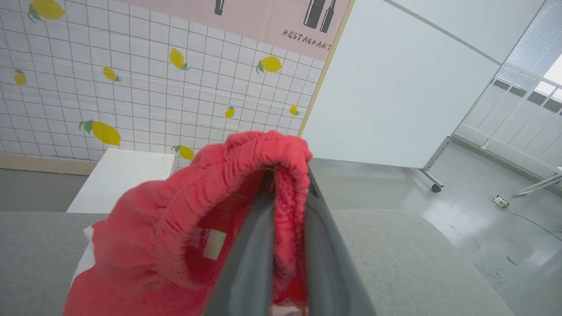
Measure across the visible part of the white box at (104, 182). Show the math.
Physical size: about 26.1 cm
Edge pixels: (71, 203), (154, 153)
Apparent size = sqrt((154 - 71)^2 + (203 - 153)^2) = 97 px
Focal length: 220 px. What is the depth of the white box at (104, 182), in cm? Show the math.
Depth = focal length * physical size / apparent size = 220 * 26.1 / 97 = 59.2 cm
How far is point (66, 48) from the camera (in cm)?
51.3
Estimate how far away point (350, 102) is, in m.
0.935
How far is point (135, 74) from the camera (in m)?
0.588
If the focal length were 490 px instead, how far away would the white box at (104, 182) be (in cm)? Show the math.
Depth = focal length * physical size / apparent size = 490 * 26.1 / 97 = 131.8 cm
